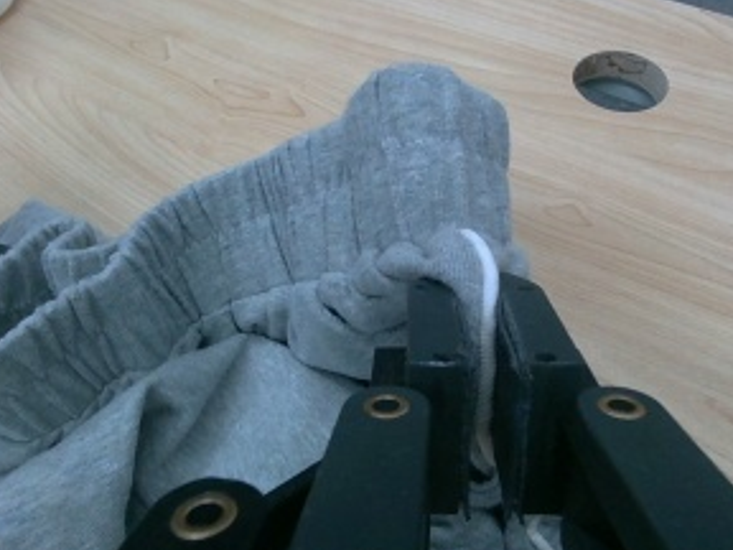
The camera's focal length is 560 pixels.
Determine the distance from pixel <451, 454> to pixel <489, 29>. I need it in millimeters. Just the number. 299
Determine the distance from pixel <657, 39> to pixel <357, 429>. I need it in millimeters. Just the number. 323
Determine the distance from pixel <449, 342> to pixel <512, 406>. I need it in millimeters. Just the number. 13
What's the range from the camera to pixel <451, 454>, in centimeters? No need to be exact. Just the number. 8
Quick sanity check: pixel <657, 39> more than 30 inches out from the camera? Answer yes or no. no
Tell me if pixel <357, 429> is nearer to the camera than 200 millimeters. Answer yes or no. yes
